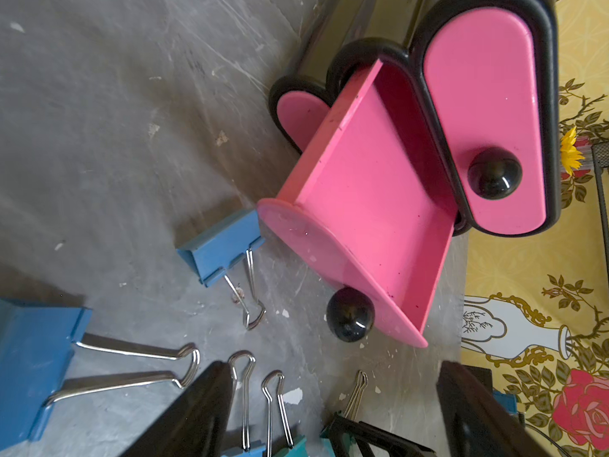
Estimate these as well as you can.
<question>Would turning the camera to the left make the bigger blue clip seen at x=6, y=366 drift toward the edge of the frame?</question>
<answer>No.</answer>
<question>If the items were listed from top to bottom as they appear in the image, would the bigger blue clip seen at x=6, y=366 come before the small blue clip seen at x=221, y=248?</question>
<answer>No.</answer>
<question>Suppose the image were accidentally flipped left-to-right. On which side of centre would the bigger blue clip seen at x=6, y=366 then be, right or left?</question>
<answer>Right.</answer>
